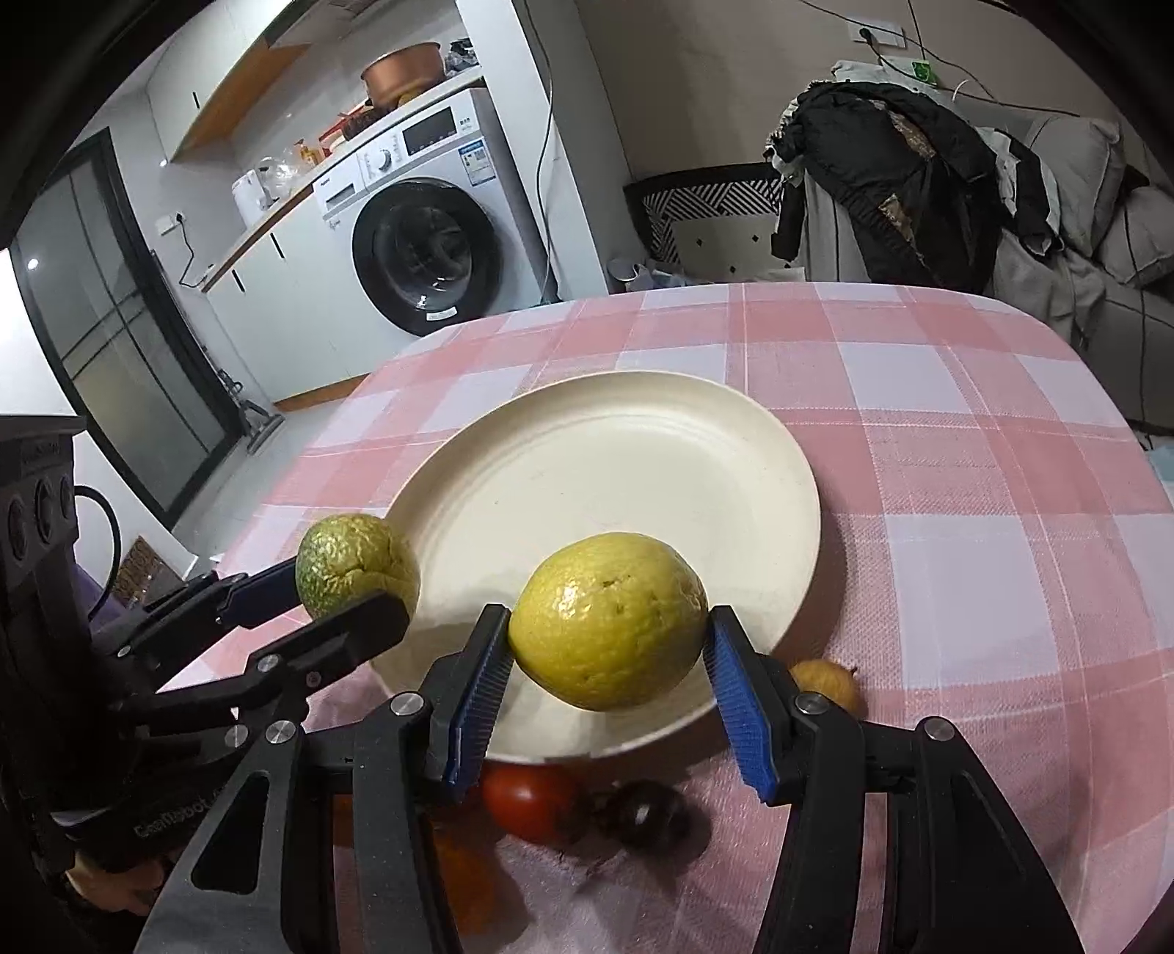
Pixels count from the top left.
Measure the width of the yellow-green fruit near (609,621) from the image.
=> 1.8 inches
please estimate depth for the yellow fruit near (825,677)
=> 4.4 inches
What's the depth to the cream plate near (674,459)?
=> 8.3 inches
